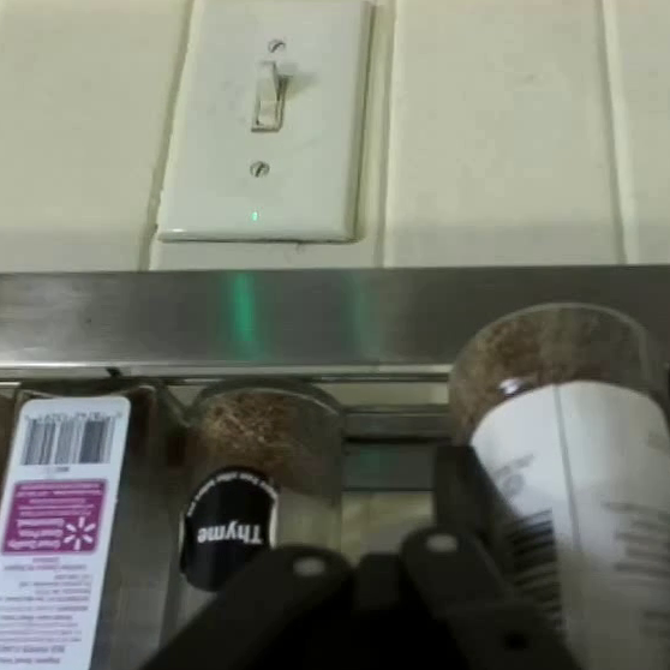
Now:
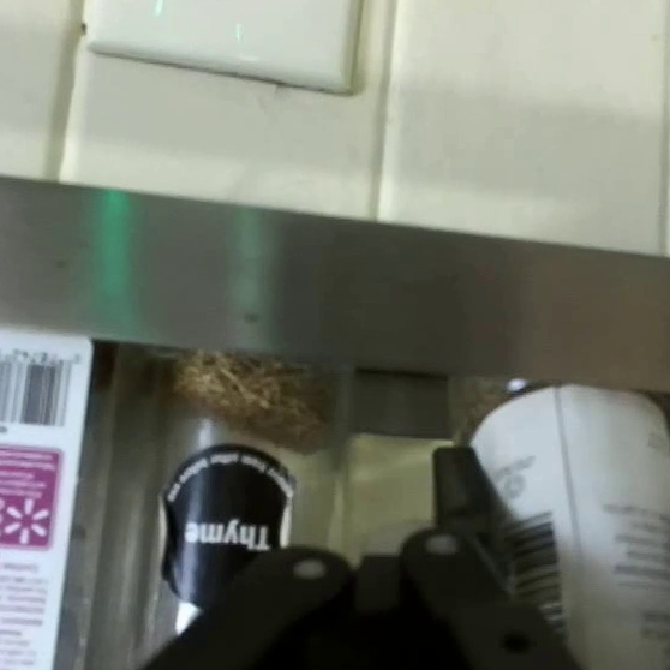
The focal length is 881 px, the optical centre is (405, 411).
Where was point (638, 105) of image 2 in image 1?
[591, 213]
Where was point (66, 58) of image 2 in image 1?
[144, 247]
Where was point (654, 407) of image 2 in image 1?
moved
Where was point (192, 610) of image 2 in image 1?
[203, 596]
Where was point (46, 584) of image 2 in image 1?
[91, 578]
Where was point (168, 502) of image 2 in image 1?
[187, 516]
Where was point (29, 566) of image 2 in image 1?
[79, 566]
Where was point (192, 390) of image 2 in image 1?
[208, 438]
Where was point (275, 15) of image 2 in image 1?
[292, 194]
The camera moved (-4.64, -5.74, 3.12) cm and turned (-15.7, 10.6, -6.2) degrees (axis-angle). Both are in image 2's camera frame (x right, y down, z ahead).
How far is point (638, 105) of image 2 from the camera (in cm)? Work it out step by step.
In image 1: (591, 213)
Lens distortion: small
Without the rotation = (591, 213) rotated by (15.7, -10.6, 6.2) degrees = (471, -41)
Shift in x = 471 - 638 = -167 px
Pixels from centre = 471 - 405 = 66 px
Depth = (focal length × move right - pixels from centre × move ahead) / shift = (881 × (-4.64) - 66 × 3.12) / (-167) = (-4087.84 - 205.92) / (-167) = -4293.76 / (-167) = 25.7 cm
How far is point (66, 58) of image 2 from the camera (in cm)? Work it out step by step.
In image 1: (144, 247)
Lens distortion: small
Without the rotation = (144, 247) rotated by (15.7, -10.6, 6.2) degrees = (-48, -93)
Shift in y = -93 - 58 = -151 px
Pixels from centre = -93 - 411 = -504 px
Depth = (focal length × move down - pixels from centre × move ahead) / shift = (881 × (-5.74) - (-504) × 3.12) / (-151) = (-5056.94 - (-1572.48)) / (-151) = -3484.46 / (-151) = 23.1 cm
